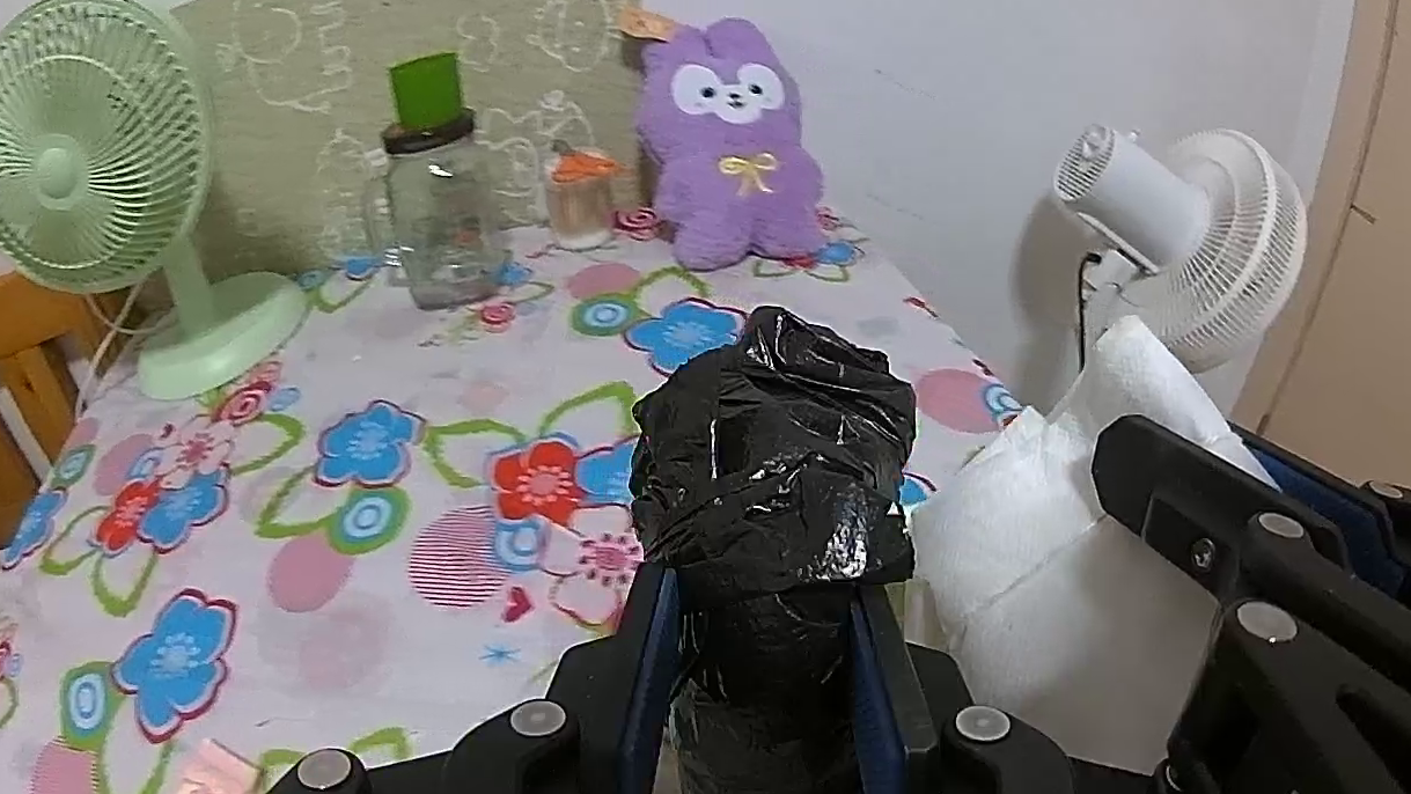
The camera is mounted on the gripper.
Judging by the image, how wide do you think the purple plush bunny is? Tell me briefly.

11.7 cm wide.

